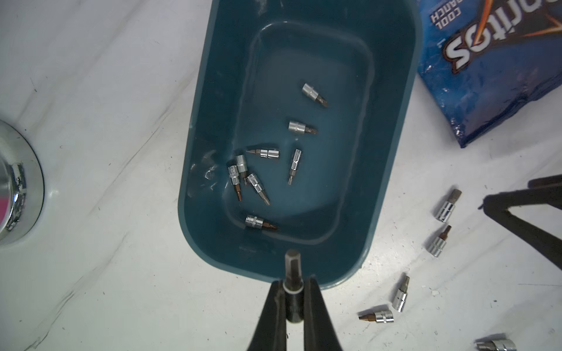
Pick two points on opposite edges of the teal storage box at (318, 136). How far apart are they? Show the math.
Physical size ≈ 16.2 cm
Edges: (191, 113), (395, 151)
Size in pixels = √((395 - 191)² + (151 - 113)²) = 208 px
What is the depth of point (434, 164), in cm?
21.6
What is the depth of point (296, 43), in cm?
20.7
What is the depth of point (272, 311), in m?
0.072
